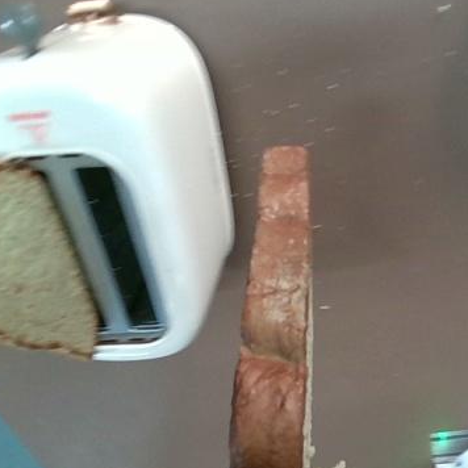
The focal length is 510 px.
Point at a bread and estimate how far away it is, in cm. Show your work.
Location: (9, 284)
Edges: (7, 343), (33, 171)
Size in pixels = sqrt((33 - 7)^2 + (343 - 171)^2) = 174 px
Real size ≈ 10.5 cm
Distance from the camera = focal length * real size / size in pixels = 510 * 10.5 / 174 = 30.8 cm
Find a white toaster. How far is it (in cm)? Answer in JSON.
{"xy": [107, 108], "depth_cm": 28.4}
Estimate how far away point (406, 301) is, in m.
0.560
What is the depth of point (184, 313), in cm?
37.1
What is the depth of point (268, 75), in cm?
42.5
